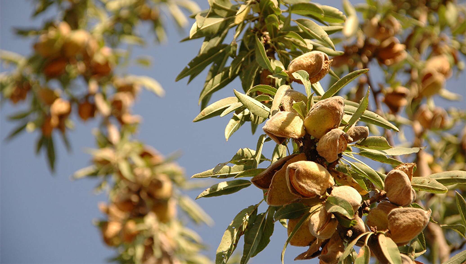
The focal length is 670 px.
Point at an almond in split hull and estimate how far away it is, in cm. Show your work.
Location: (281, 186)
Edges: (273, 205), (299, 154)
Size in pixels = sqrt((299 - 273)^2 + (205 - 154)^2) = 57 px
Physical size: about 3.8 cm
Depth = focal length * physical size / size in pixels = 670 * 3.8 / 57 = 44.7 cm
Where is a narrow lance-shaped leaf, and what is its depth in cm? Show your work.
Location: (223, 171)
Edges: (191, 176), (251, 167)
Size in pixels = sqrt((251 - 191)^2 + (176 - 167)^2) = 61 px
Physical size: about 4.4 cm
Depth = focal length * physical size / size in pixels = 670 * 4.4 / 61 = 48.3 cm
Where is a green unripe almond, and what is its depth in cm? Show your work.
Location: (324, 116)
Edges: (308, 133), (342, 97)
Size in pixels = sqrt((342 - 308)^2 + (133 - 97)^2) = 50 px
Physical size: about 3.2 cm
Depth = focal length * physical size / size in pixels = 670 * 3.2 / 50 = 42.9 cm
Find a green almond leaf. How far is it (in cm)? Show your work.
Location: (394, 150)
Edges: (354, 146), (424, 148)
Size in pixels = sqrt((424 - 354)^2 + (148 - 146)^2) = 70 px
Physical size: about 4.9 cm
Depth = focal length * physical size / size in pixels = 670 * 4.9 / 70 = 46.9 cm
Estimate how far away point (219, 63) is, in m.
0.570
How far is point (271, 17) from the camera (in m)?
0.532
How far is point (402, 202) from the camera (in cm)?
44.0
